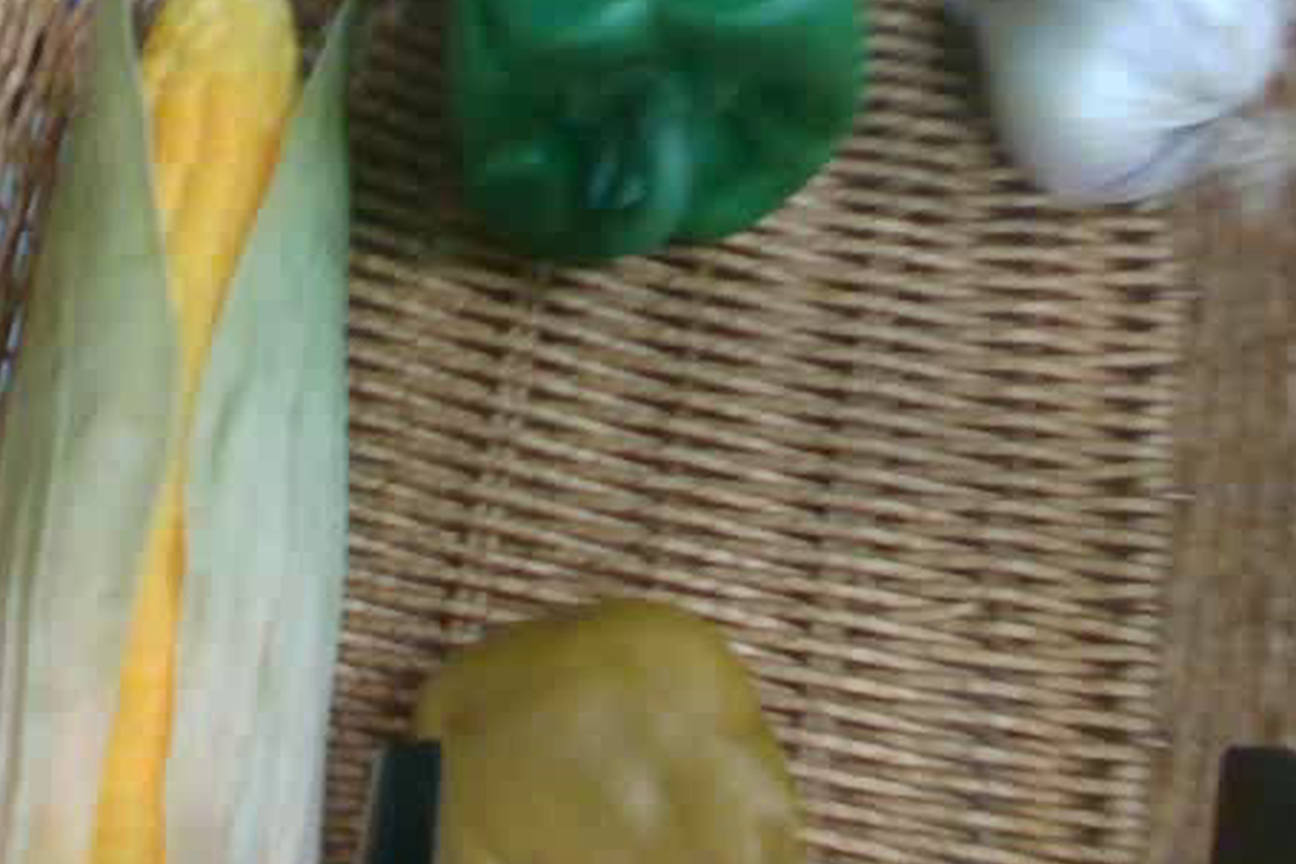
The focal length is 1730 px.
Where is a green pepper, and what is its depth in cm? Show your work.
Location: (653, 10)
Edge pixels: (451, 32), (863, 19)
Size in pixels = sqrt((863 - 451)**2 + (32 - 19)**2) = 412 px
Physical size ~ 5.6 cm
Depth = focal length * physical size / size in pixels = 1730 * 5.6 / 412 = 23.5 cm
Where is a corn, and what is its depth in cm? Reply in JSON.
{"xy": [175, 542], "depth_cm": 23.2}
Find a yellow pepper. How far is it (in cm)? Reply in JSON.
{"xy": [616, 811], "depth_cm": 23.0}
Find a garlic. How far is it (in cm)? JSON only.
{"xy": [1128, 41], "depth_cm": 27.2}
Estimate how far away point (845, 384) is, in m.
0.29
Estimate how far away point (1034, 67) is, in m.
0.28
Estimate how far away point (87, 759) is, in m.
0.22
